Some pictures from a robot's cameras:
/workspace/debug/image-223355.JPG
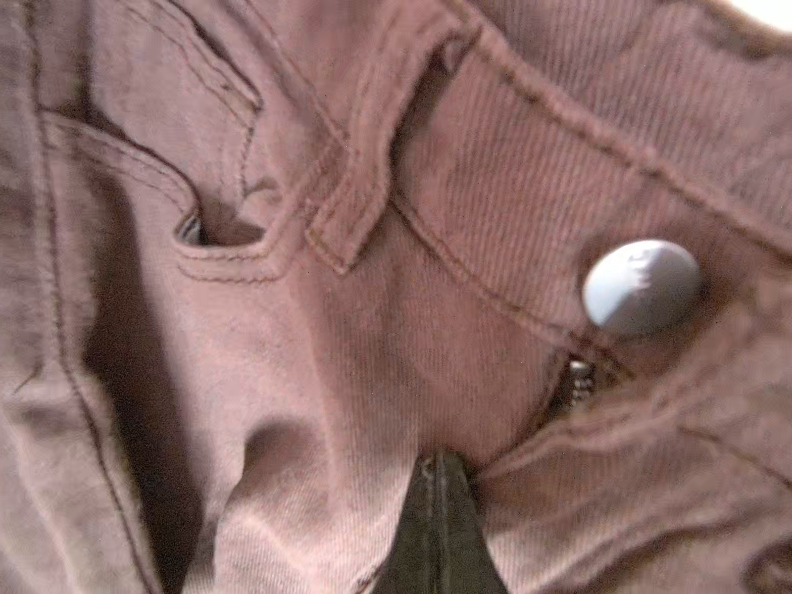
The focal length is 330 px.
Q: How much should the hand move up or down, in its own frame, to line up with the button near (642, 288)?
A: 2.2 inches up.
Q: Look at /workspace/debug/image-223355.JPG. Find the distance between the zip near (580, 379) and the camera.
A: 3.3 inches.
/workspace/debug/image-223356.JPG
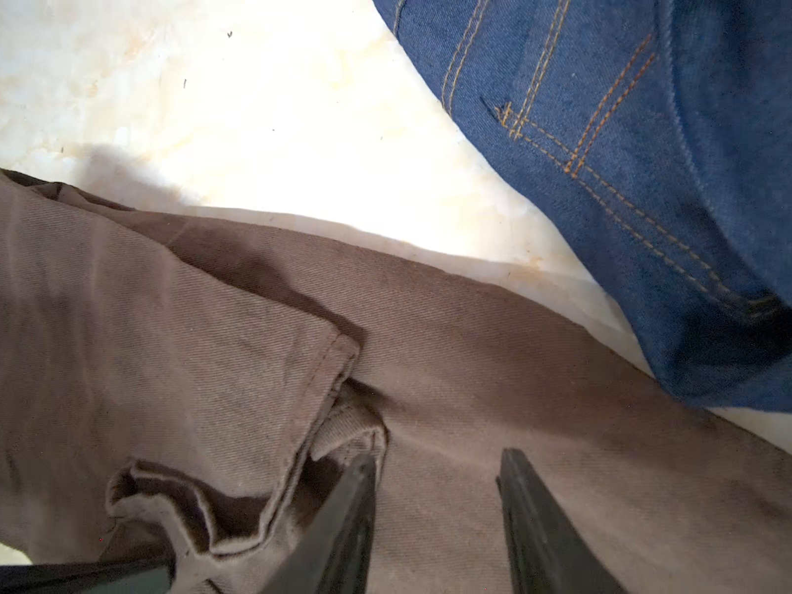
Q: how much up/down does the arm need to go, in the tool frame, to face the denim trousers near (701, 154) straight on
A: 3.1 inches up.
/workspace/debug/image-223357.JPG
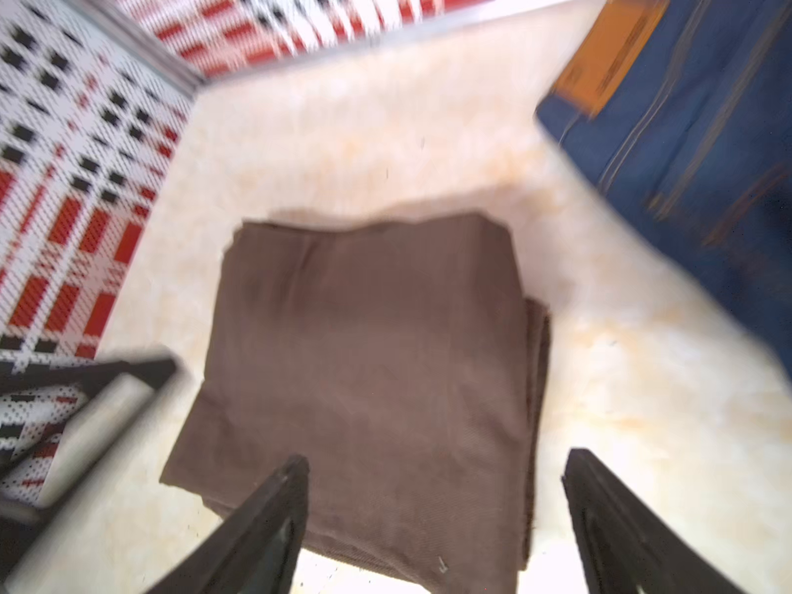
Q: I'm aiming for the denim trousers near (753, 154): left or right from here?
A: Right.
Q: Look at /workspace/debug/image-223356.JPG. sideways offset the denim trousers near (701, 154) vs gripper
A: 2.7 inches to the right.
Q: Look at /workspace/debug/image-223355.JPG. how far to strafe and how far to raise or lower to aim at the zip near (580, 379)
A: 1.4 inches to the right; 1.3 inches up.
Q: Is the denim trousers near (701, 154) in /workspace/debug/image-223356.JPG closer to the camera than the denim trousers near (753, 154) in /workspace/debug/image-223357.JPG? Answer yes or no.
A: Yes.
